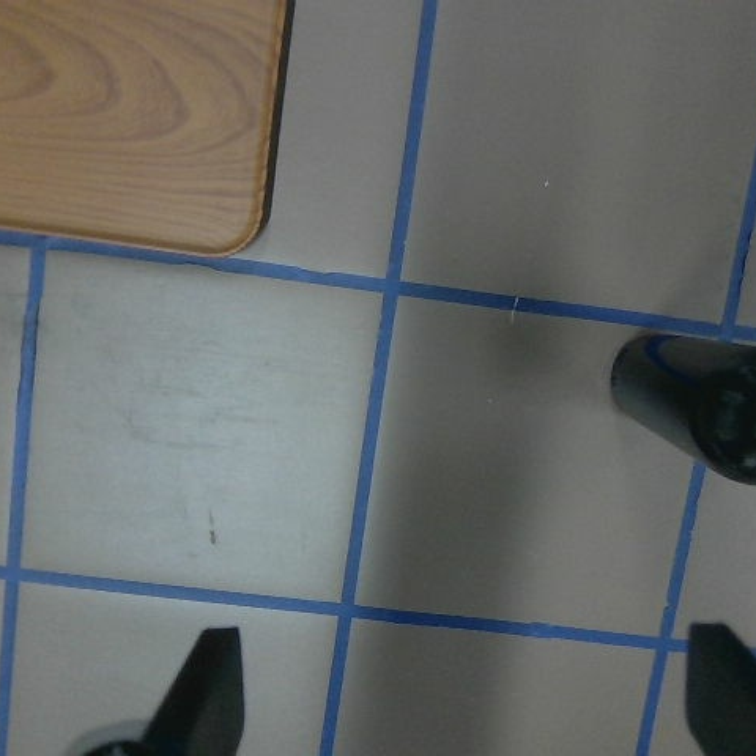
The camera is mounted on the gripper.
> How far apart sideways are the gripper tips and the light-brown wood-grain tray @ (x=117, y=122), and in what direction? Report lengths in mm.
left: 202 mm
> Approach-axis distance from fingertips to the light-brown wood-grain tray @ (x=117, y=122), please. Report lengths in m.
0.344 m
